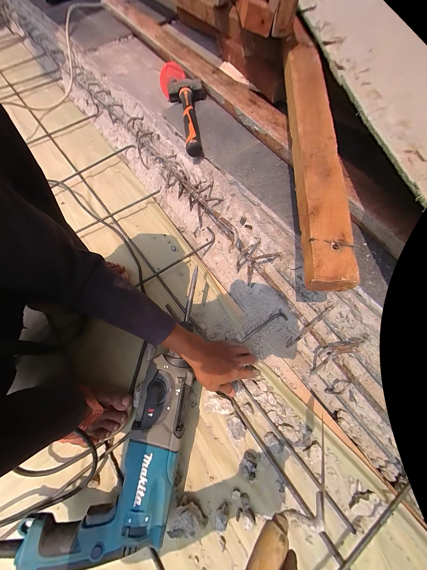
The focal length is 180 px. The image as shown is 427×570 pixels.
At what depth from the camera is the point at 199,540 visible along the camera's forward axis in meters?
0.293

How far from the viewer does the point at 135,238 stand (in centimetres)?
53.9

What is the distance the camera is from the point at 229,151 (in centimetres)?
45.4

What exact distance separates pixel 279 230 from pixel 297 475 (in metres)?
0.456

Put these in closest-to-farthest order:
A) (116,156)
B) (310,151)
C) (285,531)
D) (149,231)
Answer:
(285,531) < (310,151) < (149,231) < (116,156)

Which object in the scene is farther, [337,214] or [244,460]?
[244,460]

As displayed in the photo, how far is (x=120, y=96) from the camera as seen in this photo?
0.626 m

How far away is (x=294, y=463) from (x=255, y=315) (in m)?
0.277

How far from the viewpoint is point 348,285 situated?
22.1cm

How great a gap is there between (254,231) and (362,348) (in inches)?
12.34

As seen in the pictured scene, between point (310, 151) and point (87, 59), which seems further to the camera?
point (87, 59)

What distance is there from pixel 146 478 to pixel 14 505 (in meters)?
0.280

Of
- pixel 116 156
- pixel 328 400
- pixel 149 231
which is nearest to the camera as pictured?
pixel 328 400

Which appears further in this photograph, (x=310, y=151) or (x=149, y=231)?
(x=149, y=231)

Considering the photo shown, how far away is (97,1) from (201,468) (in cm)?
162.5

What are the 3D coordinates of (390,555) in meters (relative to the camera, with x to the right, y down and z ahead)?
(0.274, 0.417, 0.277)

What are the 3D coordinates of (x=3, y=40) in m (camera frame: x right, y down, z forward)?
(-1.233, -1.438, 1.056)

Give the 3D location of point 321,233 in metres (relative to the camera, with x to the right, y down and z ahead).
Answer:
(0.142, -0.068, 0.236)

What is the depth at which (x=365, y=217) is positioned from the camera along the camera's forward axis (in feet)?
1.061

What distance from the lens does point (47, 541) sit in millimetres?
251

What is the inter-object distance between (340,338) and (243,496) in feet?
1.074

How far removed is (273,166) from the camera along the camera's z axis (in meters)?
0.426

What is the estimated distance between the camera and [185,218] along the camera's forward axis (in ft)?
1.745
